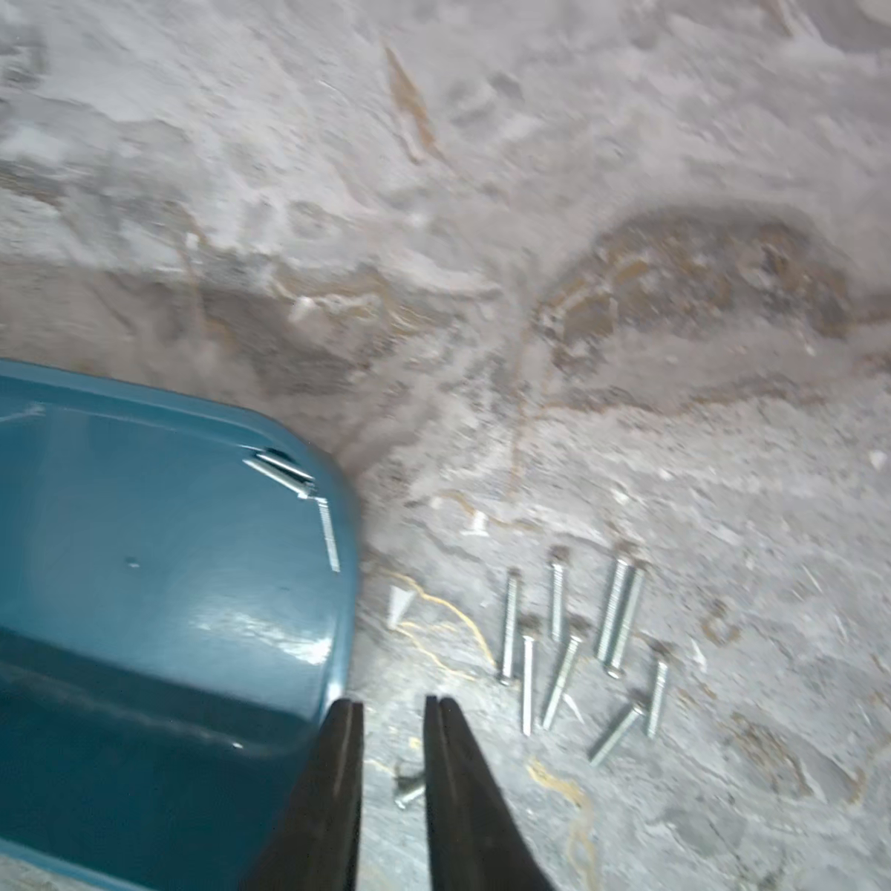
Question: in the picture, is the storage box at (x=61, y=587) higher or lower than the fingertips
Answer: higher

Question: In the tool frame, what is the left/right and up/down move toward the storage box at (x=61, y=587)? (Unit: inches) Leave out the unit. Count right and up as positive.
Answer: -6.7, -3.3

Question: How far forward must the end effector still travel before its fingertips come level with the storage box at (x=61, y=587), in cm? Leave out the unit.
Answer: 12.8

